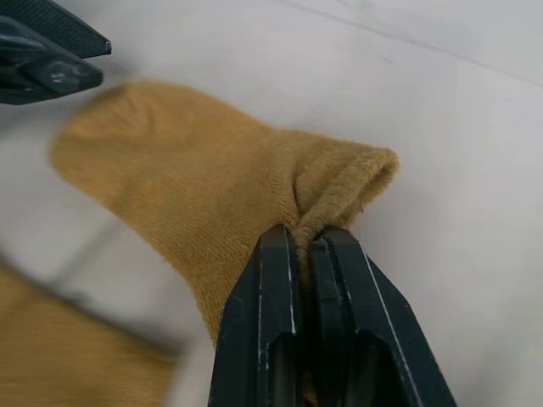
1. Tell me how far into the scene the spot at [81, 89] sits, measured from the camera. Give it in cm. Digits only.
15
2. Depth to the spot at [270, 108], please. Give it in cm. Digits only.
17
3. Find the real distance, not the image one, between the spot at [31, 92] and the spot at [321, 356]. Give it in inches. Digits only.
6
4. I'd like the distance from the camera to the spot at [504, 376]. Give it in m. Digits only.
0.10
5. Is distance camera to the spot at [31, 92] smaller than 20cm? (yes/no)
Yes.
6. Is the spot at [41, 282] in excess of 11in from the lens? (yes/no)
No.
